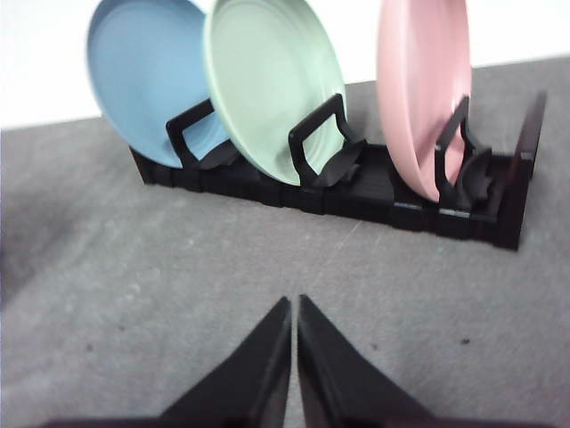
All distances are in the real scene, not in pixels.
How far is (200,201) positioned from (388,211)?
0.204 meters

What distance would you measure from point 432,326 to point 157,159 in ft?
1.051

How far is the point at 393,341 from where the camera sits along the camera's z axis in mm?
248

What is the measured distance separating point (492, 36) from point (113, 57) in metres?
0.546

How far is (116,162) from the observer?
1.835ft

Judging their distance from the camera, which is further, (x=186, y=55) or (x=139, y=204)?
(x=186, y=55)

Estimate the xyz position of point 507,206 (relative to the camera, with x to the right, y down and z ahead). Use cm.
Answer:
(14.9, -0.4, 28.2)

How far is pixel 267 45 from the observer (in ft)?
1.311

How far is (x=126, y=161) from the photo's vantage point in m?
0.556

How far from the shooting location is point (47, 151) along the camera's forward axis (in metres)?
0.645

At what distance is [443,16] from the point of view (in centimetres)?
36.2

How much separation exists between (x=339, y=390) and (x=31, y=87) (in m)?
0.880

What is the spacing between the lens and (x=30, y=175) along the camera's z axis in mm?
571

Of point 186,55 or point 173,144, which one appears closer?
point 173,144

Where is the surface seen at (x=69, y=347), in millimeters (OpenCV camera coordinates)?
(-156, 94, 284)

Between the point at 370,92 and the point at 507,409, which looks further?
the point at 370,92

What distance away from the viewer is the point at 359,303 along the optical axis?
0.910 ft

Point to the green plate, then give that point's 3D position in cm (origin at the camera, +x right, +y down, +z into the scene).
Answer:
[272, 88], at (-2.1, -12.3, 40.1)
